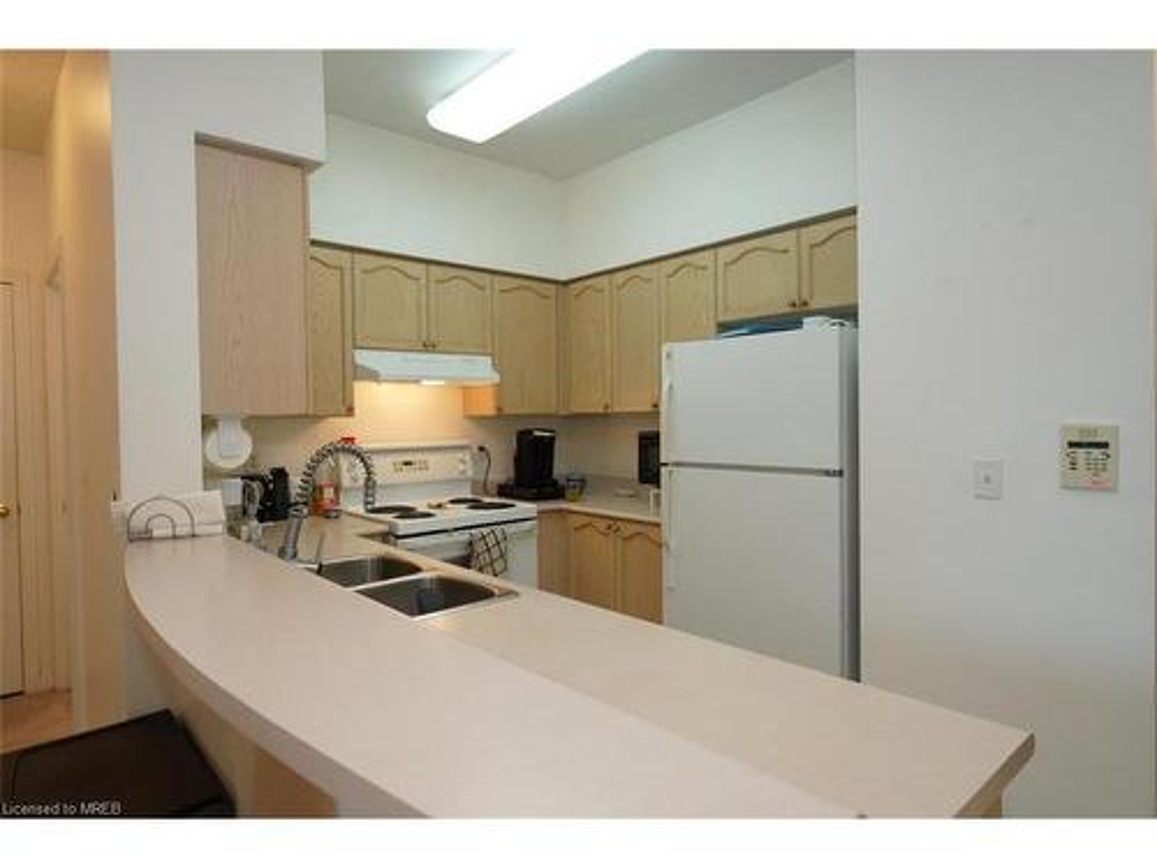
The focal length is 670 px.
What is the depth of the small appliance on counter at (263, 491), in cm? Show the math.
Edges: (273, 467), (272, 522)
Physical span ≈ 22.9 cm
Apparent span = √((273 - 272)² + (522 - 467)²) = 55 px
Depth = focal length × physical span / apparent span = 670 × 22.9 / 55 = 279.0 cm
